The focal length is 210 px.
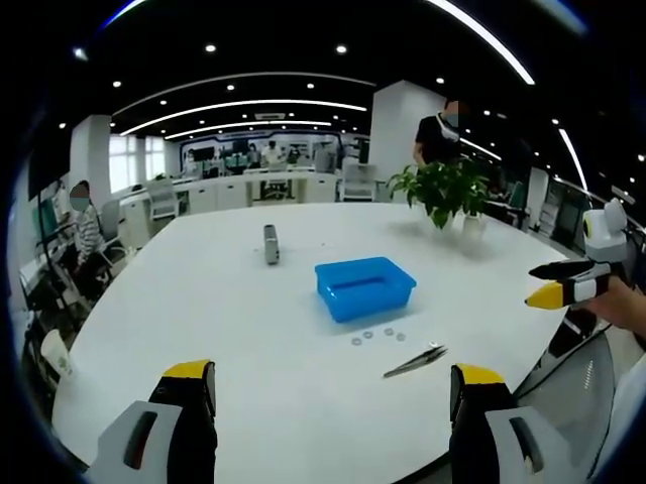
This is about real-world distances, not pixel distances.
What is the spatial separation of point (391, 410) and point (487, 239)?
3.197 ft

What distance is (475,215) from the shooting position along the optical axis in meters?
0.638

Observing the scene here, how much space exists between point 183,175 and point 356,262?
19.086ft

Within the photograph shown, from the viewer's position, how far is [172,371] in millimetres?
70

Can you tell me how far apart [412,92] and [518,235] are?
2.694 metres

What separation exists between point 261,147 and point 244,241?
536.2 cm

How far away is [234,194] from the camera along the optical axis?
2.336 meters

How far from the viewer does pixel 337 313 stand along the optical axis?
343mm

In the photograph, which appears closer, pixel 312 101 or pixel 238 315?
pixel 238 315

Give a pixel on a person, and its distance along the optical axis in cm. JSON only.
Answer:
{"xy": [436, 140], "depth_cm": 132.3}

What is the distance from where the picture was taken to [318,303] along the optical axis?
0.400 m

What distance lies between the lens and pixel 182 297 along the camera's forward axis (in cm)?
36.7

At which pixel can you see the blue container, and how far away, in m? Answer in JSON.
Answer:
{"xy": [363, 285], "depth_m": 0.457}

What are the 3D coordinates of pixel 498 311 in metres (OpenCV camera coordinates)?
(0.379, 0.112, 0.381)

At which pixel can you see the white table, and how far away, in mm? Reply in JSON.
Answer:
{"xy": [202, 301], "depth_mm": 366}

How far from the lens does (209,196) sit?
2.215 metres

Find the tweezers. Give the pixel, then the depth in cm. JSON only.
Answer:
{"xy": [416, 361], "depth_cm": 28.1}

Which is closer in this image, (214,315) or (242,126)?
(214,315)

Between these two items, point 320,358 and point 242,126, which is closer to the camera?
point 320,358

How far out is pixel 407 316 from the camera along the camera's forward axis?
1.231ft

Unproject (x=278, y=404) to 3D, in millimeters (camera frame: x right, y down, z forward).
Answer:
(-69, 173, 212)
